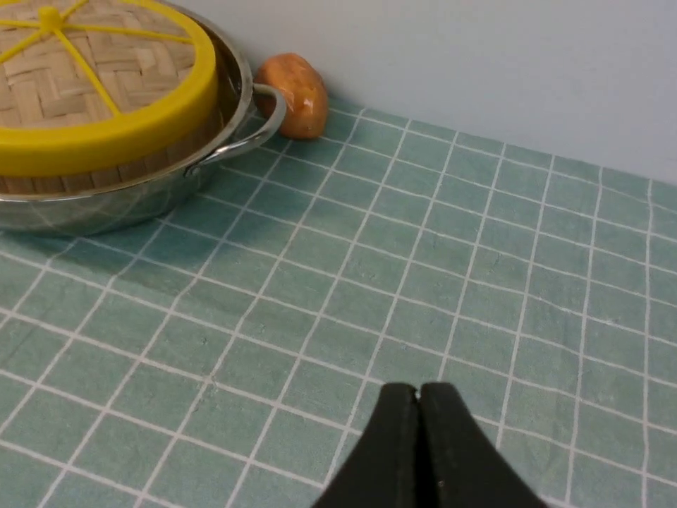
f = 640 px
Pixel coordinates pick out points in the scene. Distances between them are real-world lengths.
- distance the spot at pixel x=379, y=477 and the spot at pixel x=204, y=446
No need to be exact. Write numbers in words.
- thirty-three centimetres
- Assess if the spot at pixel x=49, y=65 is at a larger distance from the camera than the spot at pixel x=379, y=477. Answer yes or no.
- yes
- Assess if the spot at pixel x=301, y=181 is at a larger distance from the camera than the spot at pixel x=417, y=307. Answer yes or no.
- yes
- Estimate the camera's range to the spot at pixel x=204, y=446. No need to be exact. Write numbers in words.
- thirty-nine centimetres
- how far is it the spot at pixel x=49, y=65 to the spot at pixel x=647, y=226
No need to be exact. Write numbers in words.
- forty-nine centimetres
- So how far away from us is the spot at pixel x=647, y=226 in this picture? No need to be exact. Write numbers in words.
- fifty-five centimetres
